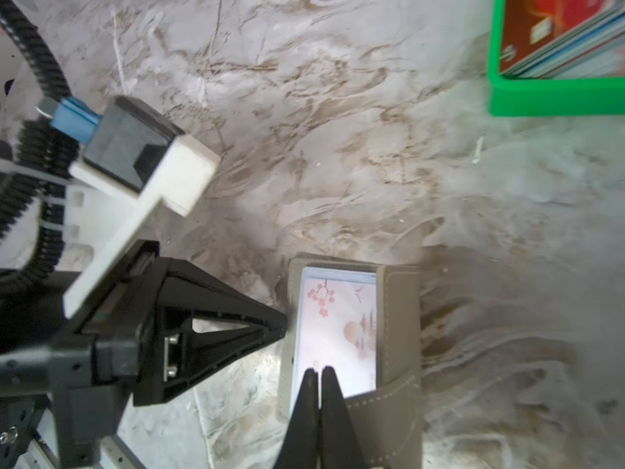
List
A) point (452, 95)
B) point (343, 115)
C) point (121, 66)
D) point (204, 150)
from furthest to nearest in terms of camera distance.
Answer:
point (121, 66), point (343, 115), point (452, 95), point (204, 150)

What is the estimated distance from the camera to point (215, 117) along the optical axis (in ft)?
0.83

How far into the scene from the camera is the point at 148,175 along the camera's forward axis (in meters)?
0.12

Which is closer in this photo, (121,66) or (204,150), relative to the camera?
(204,150)

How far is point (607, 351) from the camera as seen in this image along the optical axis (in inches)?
5.19

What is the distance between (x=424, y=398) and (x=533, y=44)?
0.20 meters

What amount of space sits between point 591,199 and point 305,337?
0.19 m

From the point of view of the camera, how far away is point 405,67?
0.20 meters

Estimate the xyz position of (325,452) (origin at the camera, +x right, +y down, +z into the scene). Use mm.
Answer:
(3, 47, 61)

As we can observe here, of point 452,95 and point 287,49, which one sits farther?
point 287,49

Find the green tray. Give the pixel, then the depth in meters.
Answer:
[559, 92], 0.128 meters

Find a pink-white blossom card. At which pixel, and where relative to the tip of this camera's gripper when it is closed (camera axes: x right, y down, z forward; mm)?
(336, 325), offset (14, 5, 74)

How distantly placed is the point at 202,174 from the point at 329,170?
10.5 centimetres

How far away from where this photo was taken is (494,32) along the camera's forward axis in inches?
5.41

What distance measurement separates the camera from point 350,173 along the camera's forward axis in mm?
196

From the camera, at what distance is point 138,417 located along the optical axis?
0.744 feet

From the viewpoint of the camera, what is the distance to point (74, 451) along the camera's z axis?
0.370ft

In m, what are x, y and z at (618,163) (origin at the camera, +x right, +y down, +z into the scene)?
(0.172, -0.038, 0.142)

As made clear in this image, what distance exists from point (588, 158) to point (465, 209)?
0.231 ft
